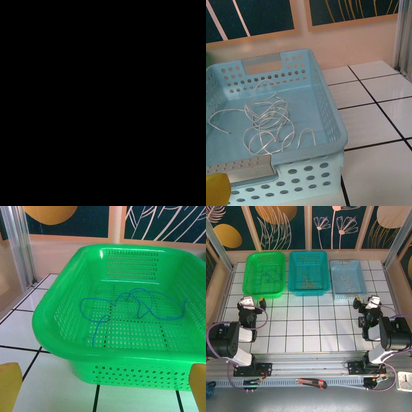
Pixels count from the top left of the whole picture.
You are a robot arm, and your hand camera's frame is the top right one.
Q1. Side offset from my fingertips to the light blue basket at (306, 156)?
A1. Left 0.9 centimeters.

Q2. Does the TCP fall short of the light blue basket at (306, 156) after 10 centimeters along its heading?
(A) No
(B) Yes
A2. A

